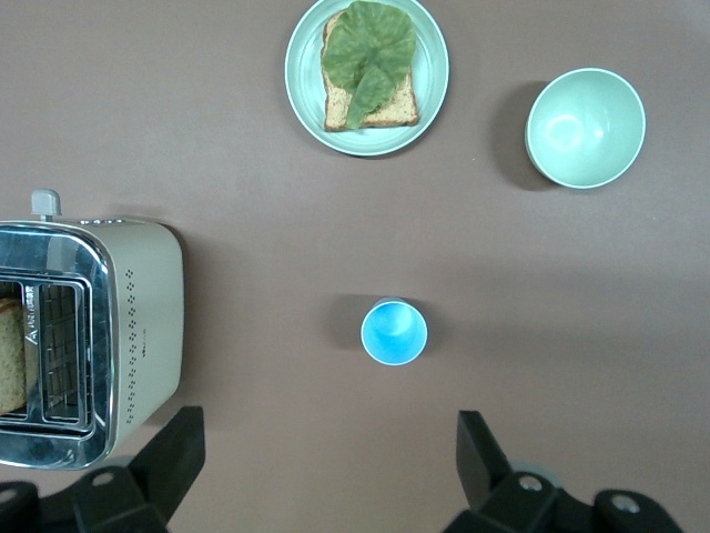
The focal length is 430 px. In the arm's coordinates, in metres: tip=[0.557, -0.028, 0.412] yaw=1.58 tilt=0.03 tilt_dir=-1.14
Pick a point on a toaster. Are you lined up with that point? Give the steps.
Toaster: pixel (78, 334)
Spot straight below the gripper: (358, 286)
Error right in the image ≈ -0.268 m
Error up in the image ≈ -0.020 m
Image right, in the arm's axes = (cos(yaw), sin(yaw)) = (cos(1.58), sin(1.58)) = (-0.009, 1.000)
Image up, in the arm's axes = (-sin(yaw), cos(yaw)) = (-1.000, -0.009)
Move = error right · image right + error up · image up = -0.268 · (-0.009, 1.000) + (-0.020) · (-1.000, -0.009) = (0.022, -0.268) m
Target = tip + move = (0.557, -0.028) + (0.022, -0.268) = (0.579, -0.296) m
Length of the move = √(0.022² + (-0.268)²) = 0.269 m
Lined up (within 0.02 m)? 0.269 ≥ 0.02, so no
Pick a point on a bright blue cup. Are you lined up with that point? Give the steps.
Bright blue cup: pixel (394, 331)
Spot straight below the gripper: (358, 286)
Error right in the image ≈ 0.047 m
Error up in the image ≈ -0.060 m
Image right, in the arm's axes = (cos(yaw), sin(yaw)) = (cos(1.58), sin(1.58)) = (-0.009, 1.000)
Image up, in the arm's axes = (-sin(yaw), cos(yaw)) = (-1.000, -0.009)
Move = error right · image right + error up · image up = 0.047 · (-0.009, 1.000) + (-0.060) · (-1.000, -0.009) = (0.060, 0.048) m
Target = tip + move = (0.557, -0.028) + (0.060, 0.048) = (0.617, 0.020) m
Length of the move = √(0.060² + 0.048²) = 0.077 m
Lined up (within 0.02 m)? 0.077 ≥ 0.02, so no
